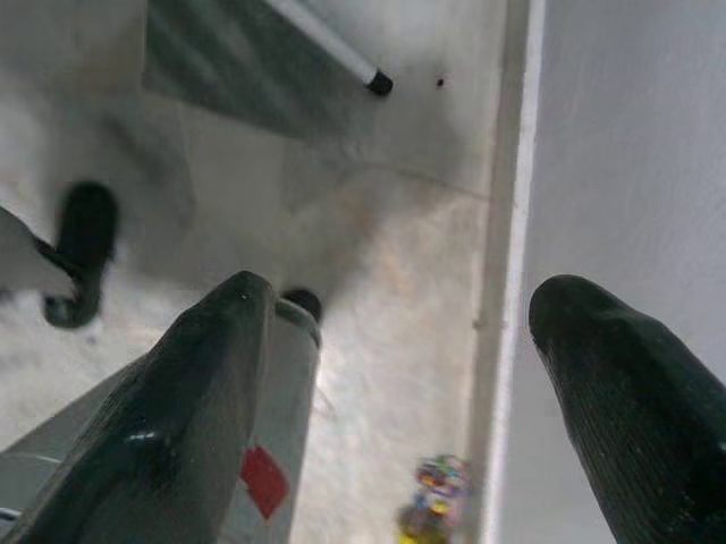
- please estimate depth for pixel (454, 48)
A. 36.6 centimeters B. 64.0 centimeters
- B. 64.0 centimeters
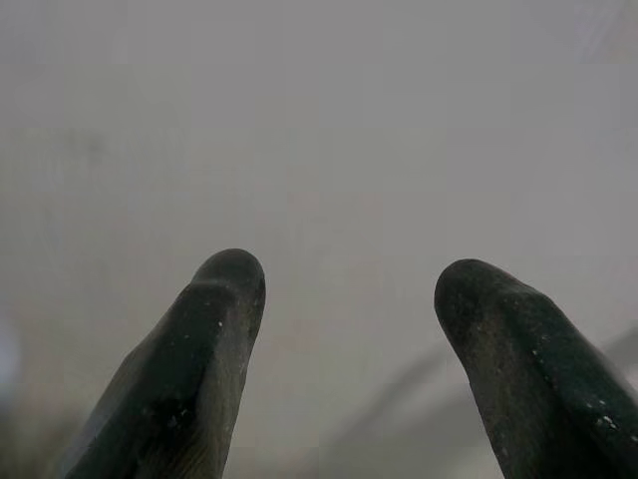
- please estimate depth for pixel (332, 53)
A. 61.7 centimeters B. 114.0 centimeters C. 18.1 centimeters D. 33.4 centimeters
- C. 18.1 centimeters
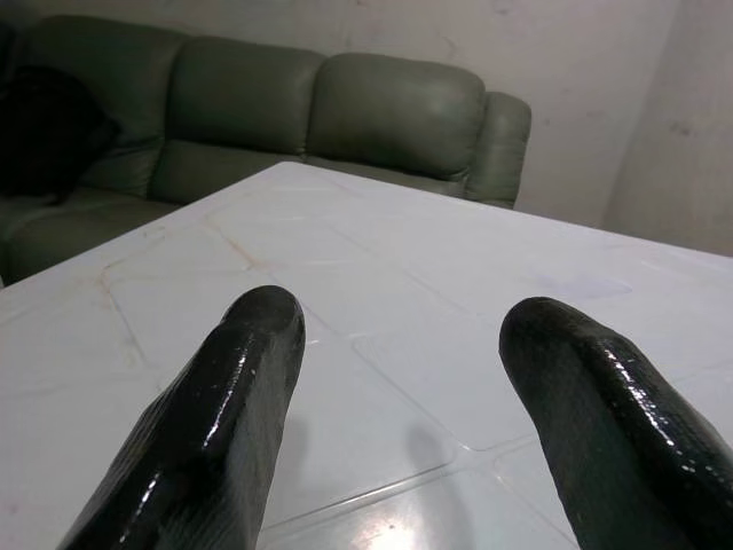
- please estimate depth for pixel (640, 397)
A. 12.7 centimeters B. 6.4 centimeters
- B. 6.4 centimeters
